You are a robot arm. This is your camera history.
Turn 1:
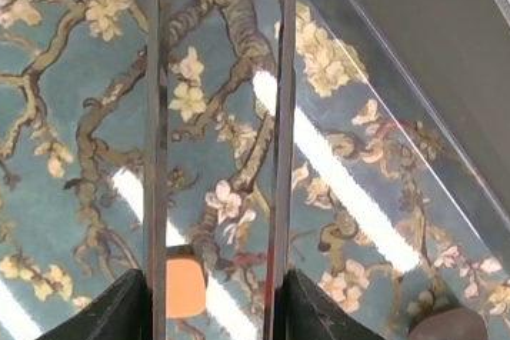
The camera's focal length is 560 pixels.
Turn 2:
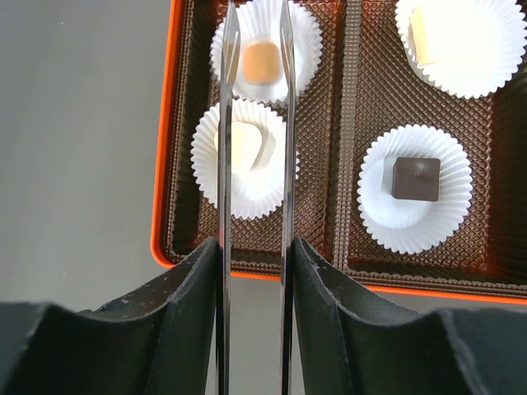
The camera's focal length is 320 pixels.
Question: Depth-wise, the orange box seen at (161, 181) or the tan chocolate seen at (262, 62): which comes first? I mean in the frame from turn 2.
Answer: The orange box.

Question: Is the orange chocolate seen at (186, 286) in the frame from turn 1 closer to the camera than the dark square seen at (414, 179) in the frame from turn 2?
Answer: No.

